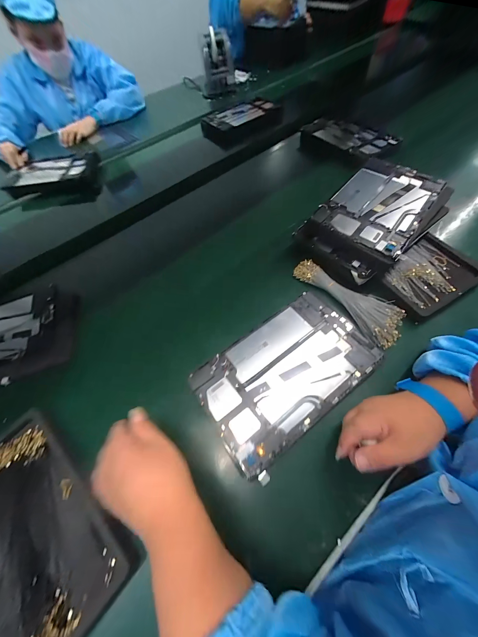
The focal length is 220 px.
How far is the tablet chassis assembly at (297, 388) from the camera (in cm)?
31.3
